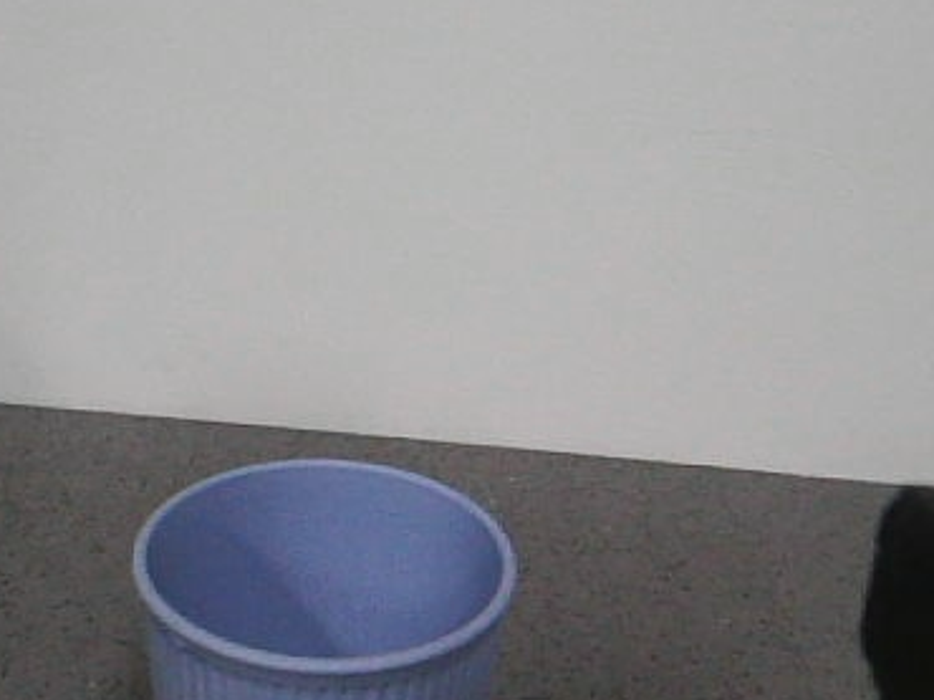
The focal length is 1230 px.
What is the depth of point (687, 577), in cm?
47.2
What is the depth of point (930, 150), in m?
0.508
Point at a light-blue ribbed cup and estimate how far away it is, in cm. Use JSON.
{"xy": [326, 597], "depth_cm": 30.5}
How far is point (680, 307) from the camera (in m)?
0.545
